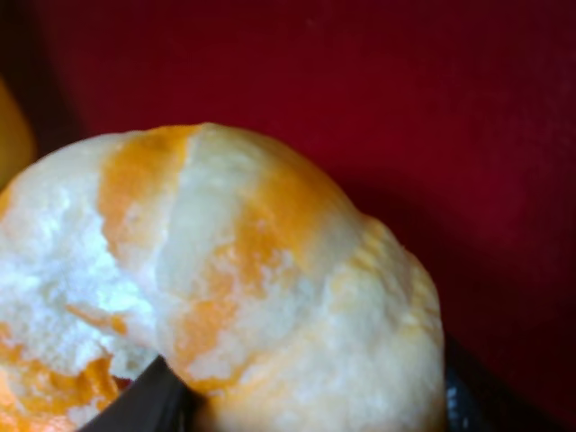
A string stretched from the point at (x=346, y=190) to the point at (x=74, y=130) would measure 97 mm.
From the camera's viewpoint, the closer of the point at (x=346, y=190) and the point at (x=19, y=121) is the point at (x=19, y=121).
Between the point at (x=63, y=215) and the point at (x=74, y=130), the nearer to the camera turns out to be the point at (x=63, y=215).
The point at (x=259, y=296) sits 81 mm from the camera.
